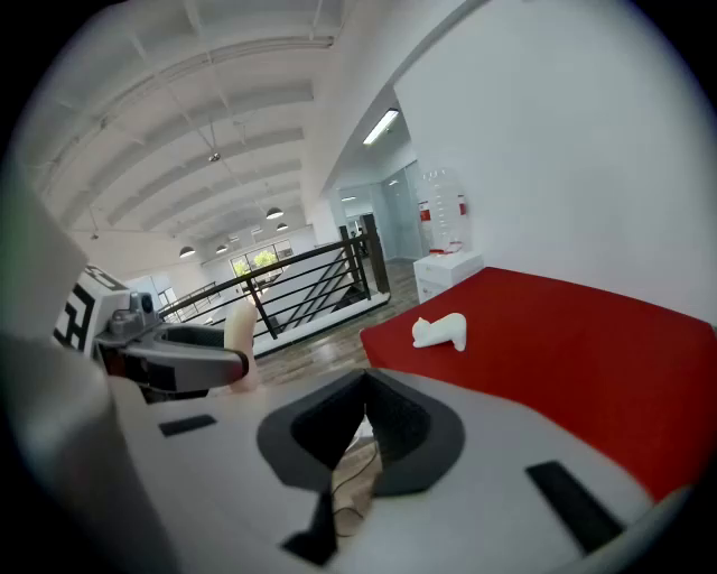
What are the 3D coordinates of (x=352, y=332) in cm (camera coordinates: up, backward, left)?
(-58.8, -207.9, 10.4)

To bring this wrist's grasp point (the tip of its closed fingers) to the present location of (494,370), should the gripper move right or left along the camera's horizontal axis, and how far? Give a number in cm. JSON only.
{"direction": "right", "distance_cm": 30.9}

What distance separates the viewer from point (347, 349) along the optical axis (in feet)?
5.878

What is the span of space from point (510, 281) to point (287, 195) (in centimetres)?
637.4

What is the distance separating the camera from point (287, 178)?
4698 millimetres

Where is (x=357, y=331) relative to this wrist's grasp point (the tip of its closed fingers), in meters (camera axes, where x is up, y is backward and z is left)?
(-0.518, -1.966, 0.026)

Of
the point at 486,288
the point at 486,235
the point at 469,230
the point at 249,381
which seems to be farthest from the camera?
the point at 469,230

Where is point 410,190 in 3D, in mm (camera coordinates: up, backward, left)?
(2405, -3832, -1255)

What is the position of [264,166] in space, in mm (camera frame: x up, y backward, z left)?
(3322, -3766, 2663)

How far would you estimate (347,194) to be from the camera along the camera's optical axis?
15.016 ft

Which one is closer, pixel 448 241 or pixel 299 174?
pixel 448 241

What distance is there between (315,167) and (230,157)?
2.148 metres

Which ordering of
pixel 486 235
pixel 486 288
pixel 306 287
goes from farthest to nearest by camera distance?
pixel 306 287
pixel 486 235
pixel 486 288

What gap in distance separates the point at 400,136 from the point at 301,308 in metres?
4.430

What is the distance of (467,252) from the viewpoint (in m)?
0.869

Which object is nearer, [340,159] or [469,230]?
[469,230]

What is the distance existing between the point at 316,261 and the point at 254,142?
317.6 centimetres

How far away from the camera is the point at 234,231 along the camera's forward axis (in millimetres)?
5007

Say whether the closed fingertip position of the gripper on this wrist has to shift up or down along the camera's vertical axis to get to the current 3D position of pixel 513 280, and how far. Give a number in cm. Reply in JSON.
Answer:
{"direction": "up", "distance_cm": 7.5}

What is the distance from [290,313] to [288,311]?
0.057m

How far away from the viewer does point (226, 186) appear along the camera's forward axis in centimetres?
379.0

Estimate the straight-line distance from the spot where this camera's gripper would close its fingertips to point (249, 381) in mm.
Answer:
96

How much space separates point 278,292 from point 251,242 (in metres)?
3.604

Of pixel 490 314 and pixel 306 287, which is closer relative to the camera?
pixel 490 314

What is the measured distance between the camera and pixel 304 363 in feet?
5.665

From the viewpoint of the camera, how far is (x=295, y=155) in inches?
149.85

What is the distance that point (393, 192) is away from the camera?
174.36 inches
